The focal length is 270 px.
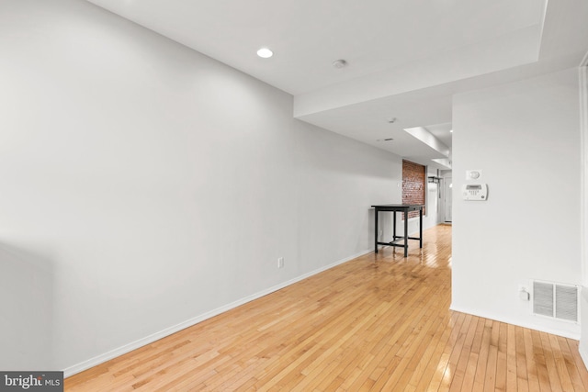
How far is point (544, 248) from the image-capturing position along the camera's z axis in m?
2.48

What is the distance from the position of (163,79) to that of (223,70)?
0.72 metres

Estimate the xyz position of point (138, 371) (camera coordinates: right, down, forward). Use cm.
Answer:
(-110, 124, 192)

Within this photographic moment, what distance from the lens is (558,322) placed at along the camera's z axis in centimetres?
241

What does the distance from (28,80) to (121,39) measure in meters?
0.73

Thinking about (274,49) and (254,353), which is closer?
(254,353)

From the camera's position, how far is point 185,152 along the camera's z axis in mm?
2566

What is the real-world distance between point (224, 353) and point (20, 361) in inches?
49.2

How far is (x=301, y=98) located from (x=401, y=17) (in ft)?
5.86

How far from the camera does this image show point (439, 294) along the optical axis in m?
3.40

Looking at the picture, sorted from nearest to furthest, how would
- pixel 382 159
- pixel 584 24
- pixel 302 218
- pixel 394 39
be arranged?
1. pixel 584 24
2. pixel 394 39
3. pixel 302 218
4. pixel 382 159

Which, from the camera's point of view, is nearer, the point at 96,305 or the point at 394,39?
the point at 96,305

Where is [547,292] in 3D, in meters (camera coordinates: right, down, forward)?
(2.28, 0.87, 2.46)

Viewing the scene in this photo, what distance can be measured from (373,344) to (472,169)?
2.01 m

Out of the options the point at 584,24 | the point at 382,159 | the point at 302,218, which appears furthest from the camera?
the point at 382,159

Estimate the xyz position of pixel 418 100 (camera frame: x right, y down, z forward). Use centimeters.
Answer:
(142, -109, 312)

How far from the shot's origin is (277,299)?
3.24m

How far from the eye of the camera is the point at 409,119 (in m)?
3.89

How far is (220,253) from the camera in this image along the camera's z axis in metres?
2.88

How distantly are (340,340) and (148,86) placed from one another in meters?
2.71

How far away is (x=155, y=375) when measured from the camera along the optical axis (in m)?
1.88

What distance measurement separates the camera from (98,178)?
2023 millimetres
